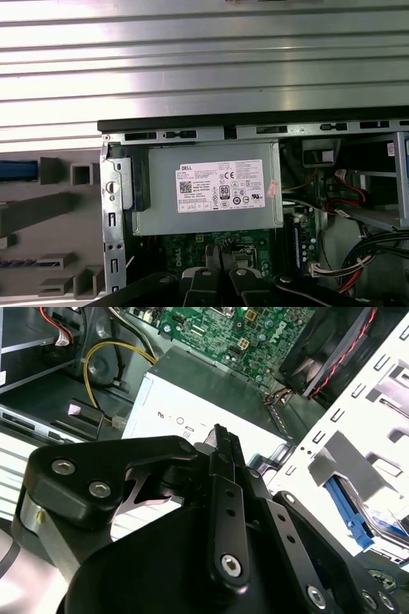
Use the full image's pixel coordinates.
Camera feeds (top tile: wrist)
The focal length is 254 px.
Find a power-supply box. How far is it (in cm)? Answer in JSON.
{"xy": [211, 189], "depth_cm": 22.3}
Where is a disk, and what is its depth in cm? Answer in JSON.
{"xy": [16, 169], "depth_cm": 29.7}
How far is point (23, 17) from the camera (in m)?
0.381
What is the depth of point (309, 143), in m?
0.229
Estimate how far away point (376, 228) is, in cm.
31.6
